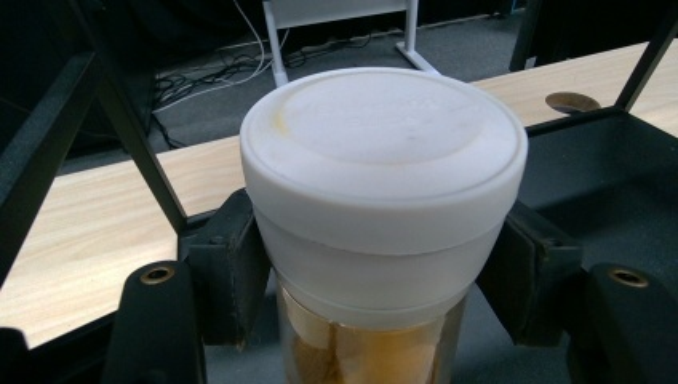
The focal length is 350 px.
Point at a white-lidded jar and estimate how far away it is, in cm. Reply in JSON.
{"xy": [384, 148], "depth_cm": 6.6}
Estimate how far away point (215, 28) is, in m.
1.979
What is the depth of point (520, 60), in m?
1.255
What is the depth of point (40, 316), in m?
0.217
